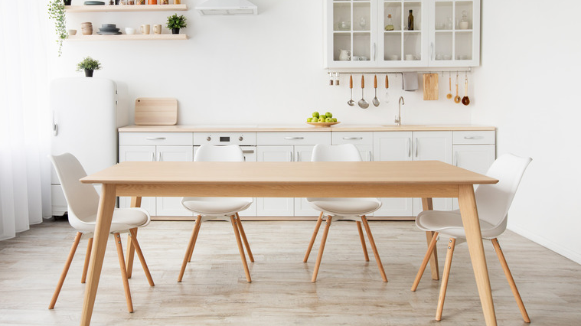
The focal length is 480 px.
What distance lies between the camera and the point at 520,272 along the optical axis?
309 centimetres

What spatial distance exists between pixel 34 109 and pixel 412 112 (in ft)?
12.3

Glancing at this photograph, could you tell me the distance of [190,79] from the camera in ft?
16.9

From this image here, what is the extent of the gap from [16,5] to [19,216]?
71.3 inches

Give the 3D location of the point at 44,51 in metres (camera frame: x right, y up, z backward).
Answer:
(-2.34, 1.06, -4.59)

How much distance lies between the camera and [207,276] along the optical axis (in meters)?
3.04

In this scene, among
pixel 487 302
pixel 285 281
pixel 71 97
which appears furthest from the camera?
pixel 71 97

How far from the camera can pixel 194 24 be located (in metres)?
5.07

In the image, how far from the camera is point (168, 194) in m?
2.35

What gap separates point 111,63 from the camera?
16.7ft

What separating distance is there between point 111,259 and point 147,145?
1522 mm

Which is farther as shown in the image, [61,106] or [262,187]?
[61,106]

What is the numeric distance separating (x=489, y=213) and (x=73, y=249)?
2245 millimetres

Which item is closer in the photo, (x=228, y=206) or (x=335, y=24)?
(x=228, y=206)

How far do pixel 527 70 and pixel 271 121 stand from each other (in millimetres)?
2477

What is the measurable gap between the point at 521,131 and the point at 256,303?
9.12 ft

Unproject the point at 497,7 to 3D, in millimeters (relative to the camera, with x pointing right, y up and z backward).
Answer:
(1916, 1445, -4508)

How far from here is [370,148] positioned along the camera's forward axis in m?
4.59

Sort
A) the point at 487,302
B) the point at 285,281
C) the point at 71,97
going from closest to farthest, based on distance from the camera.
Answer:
the point at 487,302, the point at 285,281, the point at 71,97

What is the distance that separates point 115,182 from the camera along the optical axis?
2294 mm

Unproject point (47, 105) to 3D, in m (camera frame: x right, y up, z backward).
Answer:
(-2.35, 0.56, -4.68)

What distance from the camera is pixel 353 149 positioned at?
3434mm

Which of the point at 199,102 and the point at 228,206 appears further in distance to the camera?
the point at 199,102
